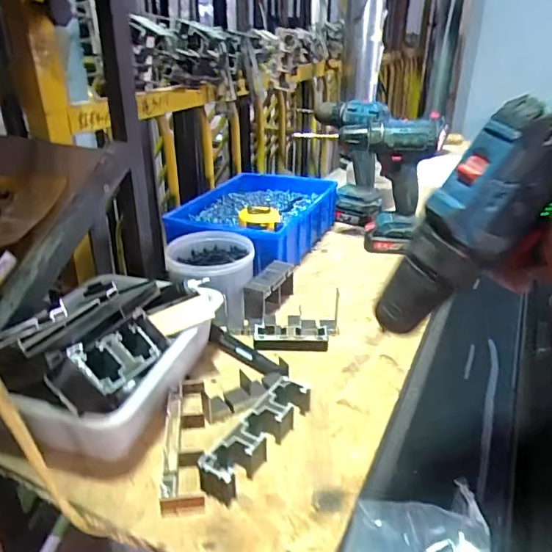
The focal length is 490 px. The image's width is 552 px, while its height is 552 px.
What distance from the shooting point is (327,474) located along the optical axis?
42.9cm

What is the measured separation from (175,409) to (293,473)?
12.9cm

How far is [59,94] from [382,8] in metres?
1.131

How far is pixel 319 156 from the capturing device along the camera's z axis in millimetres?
2162

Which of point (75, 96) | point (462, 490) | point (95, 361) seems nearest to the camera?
point (462, 490)

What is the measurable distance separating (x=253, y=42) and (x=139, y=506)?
0.985 m

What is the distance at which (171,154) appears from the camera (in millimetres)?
1042

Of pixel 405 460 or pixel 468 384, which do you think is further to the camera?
pixel 468 384

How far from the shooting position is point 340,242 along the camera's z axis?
911 millimetres

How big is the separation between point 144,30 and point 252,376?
55.2 centimetres

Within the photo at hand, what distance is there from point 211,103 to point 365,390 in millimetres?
776

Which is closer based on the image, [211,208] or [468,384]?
[468,384]

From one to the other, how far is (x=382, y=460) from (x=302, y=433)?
81 mm

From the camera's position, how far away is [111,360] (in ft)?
1.422

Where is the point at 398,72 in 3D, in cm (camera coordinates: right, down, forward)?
(60.1, -100.2, 240.5)

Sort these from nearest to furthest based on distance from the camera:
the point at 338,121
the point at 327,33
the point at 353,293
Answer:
the point at 353,293
the point at 338,121
the point at 327,33

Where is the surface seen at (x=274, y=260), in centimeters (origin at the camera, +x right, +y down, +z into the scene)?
(-0.2, -2.2, 70.1)

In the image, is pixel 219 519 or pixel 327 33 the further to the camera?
pixel 327 33

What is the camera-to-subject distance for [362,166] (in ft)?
3.127

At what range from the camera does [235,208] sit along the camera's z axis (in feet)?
2.931

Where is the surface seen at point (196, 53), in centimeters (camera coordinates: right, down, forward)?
(-15.0, -41.8, 91.8)

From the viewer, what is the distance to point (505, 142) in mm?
263

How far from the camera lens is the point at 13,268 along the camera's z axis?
0.537 m
